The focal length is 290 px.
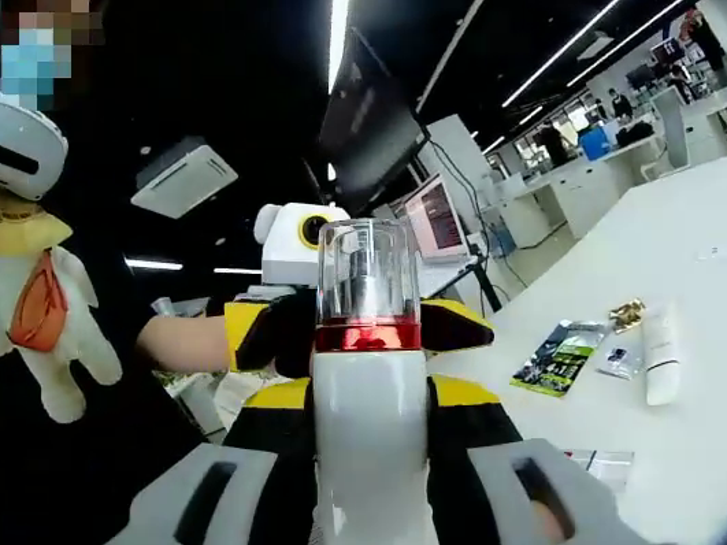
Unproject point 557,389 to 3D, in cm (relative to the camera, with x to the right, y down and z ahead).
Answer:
(25.1, 15.9, 29.4)

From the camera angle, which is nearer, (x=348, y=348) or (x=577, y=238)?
(x=348, y=348)

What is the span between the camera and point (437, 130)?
14.747ft

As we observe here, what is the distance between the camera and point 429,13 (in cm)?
193.6

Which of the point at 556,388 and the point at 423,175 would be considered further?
the point at 423,175

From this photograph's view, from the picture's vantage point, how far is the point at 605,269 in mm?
456

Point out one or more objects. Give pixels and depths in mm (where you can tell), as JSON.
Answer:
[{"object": "bottle", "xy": [368, 403], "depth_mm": 84}, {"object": "plush toy", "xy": [36, 293]}]

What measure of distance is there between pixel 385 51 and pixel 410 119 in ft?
8.948

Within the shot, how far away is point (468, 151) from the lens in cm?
438.8

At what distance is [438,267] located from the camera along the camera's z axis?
84.5 centimetres

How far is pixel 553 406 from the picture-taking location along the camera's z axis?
0.902 feet

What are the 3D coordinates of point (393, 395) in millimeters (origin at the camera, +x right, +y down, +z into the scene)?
(9, 39, 85)

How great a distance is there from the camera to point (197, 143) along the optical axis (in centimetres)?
214.1

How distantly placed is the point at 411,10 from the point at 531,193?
8.778 ft

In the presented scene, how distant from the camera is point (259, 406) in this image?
3.26 inches

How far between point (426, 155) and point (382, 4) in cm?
293.5

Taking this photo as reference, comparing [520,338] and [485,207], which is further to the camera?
[485,207]

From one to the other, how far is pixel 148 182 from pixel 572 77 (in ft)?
22.892
